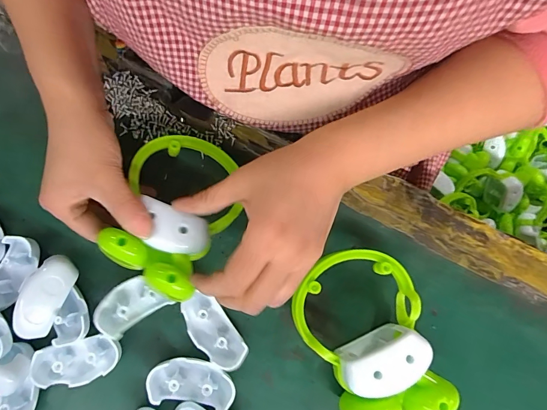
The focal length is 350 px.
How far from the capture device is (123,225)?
0.23m

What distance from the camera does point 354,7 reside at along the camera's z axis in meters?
0.17

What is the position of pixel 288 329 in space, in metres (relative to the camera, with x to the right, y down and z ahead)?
(0.010, 0.109, 0.316)

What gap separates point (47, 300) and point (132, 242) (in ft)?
0.31

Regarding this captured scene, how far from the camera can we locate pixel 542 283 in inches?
13.85

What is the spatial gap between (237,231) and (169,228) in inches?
3.27

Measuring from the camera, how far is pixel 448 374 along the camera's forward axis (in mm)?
320

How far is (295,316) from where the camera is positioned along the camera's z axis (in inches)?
11.40

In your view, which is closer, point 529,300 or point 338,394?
point 338,394

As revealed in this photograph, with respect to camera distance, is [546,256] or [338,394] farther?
[546,256]

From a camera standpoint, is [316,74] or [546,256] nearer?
[316,74]

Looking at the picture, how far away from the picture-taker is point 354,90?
26.2 centimetres

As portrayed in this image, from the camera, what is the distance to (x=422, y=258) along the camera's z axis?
340mm

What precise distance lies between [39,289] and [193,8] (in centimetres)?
23.4

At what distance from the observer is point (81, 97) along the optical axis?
9.01 inches

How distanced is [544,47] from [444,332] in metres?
0.22

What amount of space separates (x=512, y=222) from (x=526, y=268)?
1.230 feet

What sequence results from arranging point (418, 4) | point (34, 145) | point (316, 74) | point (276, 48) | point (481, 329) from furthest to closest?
point (481, 329) > point (34, 145) > point (316, 74) > point (276, 48) > point (418, 4)

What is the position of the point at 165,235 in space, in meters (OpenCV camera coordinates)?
(-0.080, 0.022, 0.248)

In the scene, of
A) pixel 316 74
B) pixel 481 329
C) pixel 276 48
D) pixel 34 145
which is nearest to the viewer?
pixel 276 48

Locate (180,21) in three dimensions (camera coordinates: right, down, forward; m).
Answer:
(-0.055, -0.108, 0.200)

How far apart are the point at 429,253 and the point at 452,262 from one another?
22mm

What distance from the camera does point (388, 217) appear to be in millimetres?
344
